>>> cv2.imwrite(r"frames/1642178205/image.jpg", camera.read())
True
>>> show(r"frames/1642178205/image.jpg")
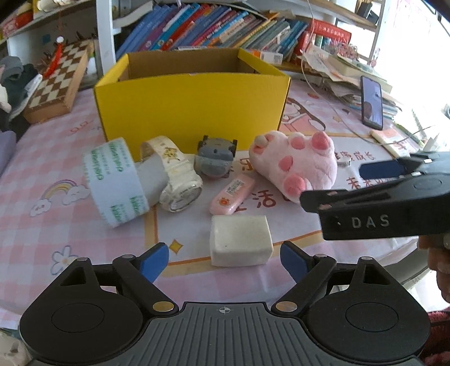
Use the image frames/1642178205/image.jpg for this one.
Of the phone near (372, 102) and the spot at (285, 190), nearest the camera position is the spot at (285, 190).
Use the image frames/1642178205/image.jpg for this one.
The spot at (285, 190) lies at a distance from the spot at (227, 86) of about 0.137 meters.
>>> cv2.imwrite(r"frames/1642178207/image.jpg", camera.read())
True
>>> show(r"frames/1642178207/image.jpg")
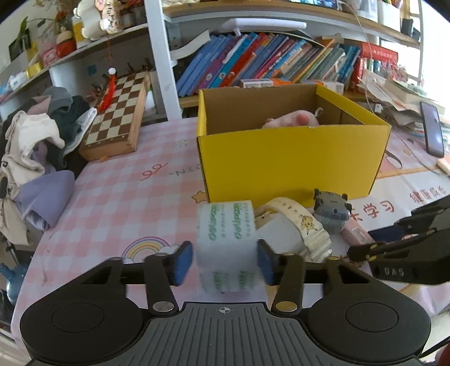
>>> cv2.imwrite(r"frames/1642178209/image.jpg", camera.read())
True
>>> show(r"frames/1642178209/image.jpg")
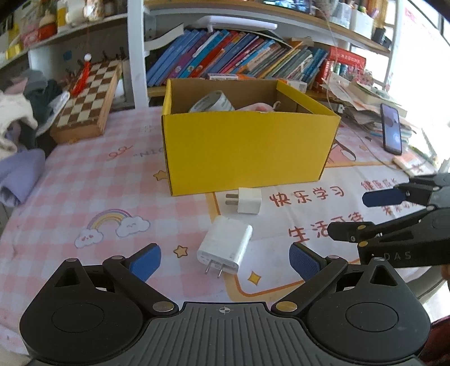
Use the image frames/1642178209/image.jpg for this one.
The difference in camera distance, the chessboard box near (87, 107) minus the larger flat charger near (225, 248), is 0.196 meters.
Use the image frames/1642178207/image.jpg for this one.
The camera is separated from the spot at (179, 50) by 0.472 meters.
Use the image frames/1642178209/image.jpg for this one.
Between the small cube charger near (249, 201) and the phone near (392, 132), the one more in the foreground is the small cube charger.
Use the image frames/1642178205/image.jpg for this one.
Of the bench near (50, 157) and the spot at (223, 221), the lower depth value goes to the spot at (223, 221).
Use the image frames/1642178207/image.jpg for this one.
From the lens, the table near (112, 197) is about 0.328 meters away.
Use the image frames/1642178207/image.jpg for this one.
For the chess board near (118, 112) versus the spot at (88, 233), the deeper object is the chess board near (118, 112).
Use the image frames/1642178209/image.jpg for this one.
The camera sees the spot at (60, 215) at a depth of 0.242 meters.
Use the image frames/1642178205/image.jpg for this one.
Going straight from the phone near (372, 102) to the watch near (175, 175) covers 0.584 meters.
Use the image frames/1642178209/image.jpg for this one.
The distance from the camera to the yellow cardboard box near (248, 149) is 0.260 meters.
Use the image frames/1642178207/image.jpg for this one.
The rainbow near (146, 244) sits 0.249 meters from the camera.
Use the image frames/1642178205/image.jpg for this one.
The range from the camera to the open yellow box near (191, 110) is 0.237 meters.
